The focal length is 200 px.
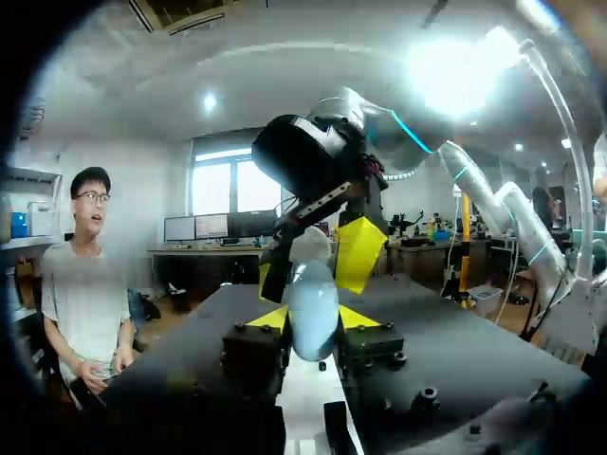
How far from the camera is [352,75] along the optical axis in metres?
1.712

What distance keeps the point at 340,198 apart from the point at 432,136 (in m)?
0.189

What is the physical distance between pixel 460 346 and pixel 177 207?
11.403 ft

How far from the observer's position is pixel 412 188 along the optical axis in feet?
9.221

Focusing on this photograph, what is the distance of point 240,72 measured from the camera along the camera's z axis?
1523 mm

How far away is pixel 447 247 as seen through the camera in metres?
1.453

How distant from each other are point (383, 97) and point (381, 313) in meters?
2.724

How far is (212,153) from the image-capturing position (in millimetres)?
2765

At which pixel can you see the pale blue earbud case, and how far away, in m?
(312, 303), 0.100 m

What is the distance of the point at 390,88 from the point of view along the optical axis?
1894mm

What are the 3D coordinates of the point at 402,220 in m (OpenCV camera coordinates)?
(0.863, -0.111, 1.776)

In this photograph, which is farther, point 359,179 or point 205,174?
point 205,174

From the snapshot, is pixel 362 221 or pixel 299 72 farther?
pixel 299 72

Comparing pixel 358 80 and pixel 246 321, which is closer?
pixel 246 321

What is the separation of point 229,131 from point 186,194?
48.71 inches

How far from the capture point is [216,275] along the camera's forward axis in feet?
8.752

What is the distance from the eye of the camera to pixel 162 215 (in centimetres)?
235.9

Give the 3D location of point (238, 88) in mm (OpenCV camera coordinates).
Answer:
(-868, -1687, 1783)
